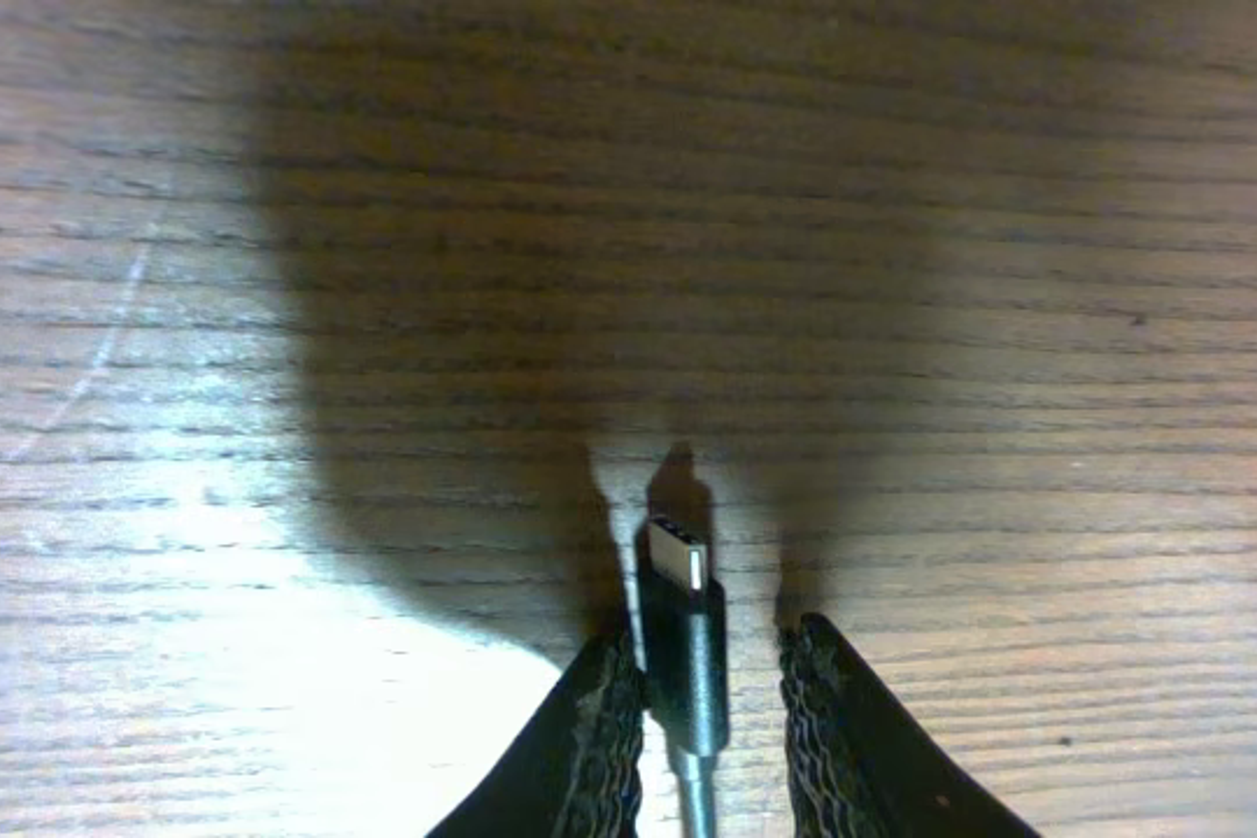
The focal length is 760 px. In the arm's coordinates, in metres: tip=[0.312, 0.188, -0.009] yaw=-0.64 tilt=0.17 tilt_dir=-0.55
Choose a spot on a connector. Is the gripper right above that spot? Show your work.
Connector: at (680, 590)
Spot straight below the gripper: (680, 692)
Offset right in the picture ≈ 0.000 m
Offset up in the picture ≈ 0.017 m
Picture right, in the arm's axes = (cos(yaw), sin(yaw)) = (cos(-0.64), sin(-0.64)) = (0.802, -0.597)
Picture up, in the arm's axes = (-sin(yaw), cos(yaw)) = (0.597, 0.802)
Move = offset right × picture right + offset up × picture up = 0.000 × (0.802, -0.597) + 0.017 × (0.597, 0.802) = (0.010, 0.014) m
Target = tip + move = (0.312, 0.188) + (0.010, 0.014) = (0.322, 0.202) m
Length of the move = √(0.010² + 0.014²) = 0.017 m
Lined up (within 0.02 m)? 0.017 < 0.02, so yes
